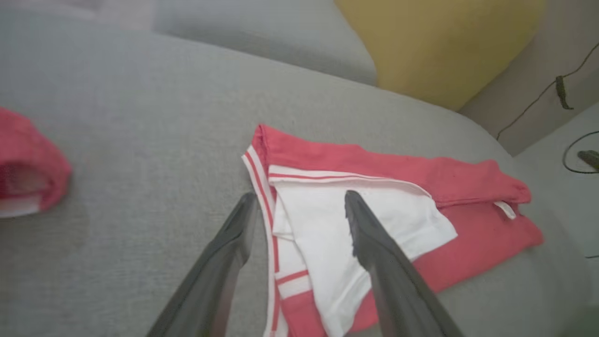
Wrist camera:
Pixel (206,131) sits 224 millimeters from the camera.
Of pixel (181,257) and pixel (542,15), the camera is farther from pixel (542,15).
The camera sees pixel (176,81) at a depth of 256 millimeters.
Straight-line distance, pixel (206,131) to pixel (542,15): 889 millimeters.
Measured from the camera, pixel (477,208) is 313 millimeters away.
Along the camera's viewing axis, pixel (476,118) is 752 millimeters out.
